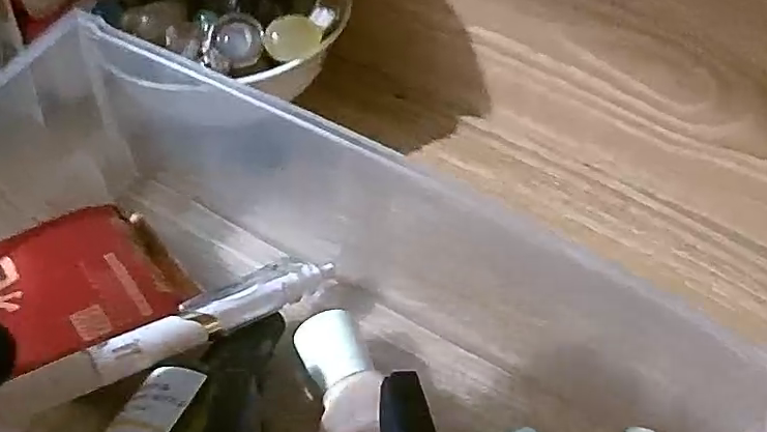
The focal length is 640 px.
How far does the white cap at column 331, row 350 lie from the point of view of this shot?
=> 19.6 cm
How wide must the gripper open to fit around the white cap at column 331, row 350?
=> 2.0 cm
